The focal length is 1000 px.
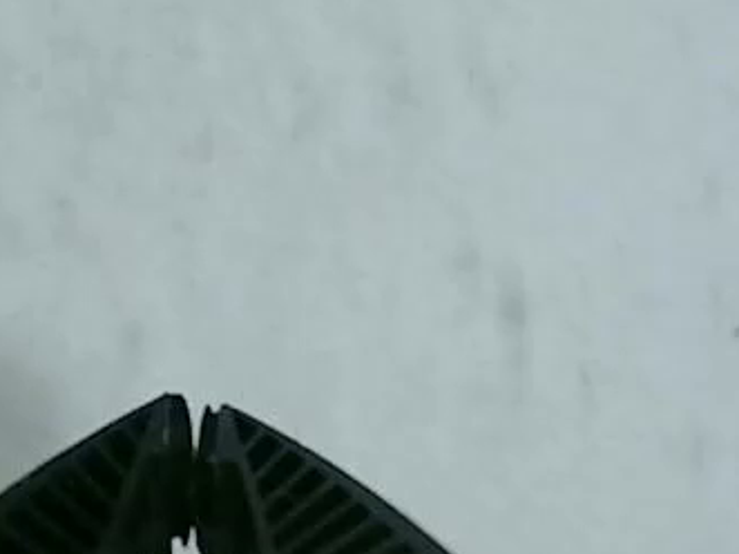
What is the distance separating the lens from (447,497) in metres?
0.19

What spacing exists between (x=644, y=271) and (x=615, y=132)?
30 millimetres

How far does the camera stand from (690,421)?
0.693 feet

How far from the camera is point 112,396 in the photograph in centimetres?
16.5

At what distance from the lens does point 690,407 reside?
0.21 meters

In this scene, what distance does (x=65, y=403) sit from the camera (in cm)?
16.2

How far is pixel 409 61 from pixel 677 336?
0.08 m

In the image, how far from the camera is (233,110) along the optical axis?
0.606 ft

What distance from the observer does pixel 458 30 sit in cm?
20.7

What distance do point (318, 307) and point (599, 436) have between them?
2.46 inches

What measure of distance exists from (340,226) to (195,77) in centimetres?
3.8

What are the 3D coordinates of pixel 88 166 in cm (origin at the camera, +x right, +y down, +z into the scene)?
(-4.9, -1.9, 17.1)

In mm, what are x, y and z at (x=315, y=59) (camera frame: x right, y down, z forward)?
(-10, -42, 193)

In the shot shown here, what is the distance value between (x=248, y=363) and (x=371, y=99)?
0.189 ft

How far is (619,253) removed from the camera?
8.33 inches

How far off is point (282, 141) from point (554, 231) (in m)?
0.06

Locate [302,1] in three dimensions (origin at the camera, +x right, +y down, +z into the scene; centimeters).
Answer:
(-1.3, -5.3, 19.4)

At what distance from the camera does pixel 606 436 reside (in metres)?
0.20
